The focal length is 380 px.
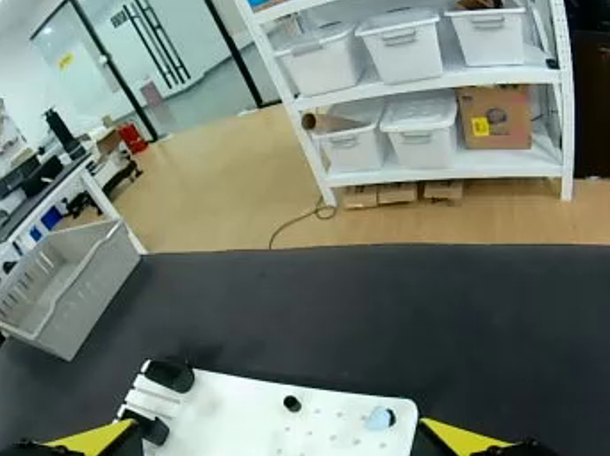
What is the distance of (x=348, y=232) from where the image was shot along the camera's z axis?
1.703m

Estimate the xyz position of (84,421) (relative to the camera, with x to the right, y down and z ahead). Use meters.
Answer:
(-0.264, 0.220, 0.349)

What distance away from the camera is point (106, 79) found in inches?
153.33

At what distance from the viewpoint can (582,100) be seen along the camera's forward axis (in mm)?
1229

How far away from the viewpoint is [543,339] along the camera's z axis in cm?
25.4

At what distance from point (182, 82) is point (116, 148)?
1054 mm

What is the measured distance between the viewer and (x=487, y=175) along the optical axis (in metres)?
1.485

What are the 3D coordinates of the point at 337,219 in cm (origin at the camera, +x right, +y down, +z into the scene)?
(15.7, -4.0, 180.5)

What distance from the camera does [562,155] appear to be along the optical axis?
131.3cm

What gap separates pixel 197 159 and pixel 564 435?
3.307 meters

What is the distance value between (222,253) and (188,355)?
0.167 metres

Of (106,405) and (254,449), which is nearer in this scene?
(254,449)

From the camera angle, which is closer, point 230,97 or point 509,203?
point 509,203

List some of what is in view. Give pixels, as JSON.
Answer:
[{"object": "box", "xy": [65, 282]}]

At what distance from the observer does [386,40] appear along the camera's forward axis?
1.210 meters

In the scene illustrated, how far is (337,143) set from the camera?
1.671 m

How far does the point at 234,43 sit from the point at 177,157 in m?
1.267

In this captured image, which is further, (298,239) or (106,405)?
(298,239)
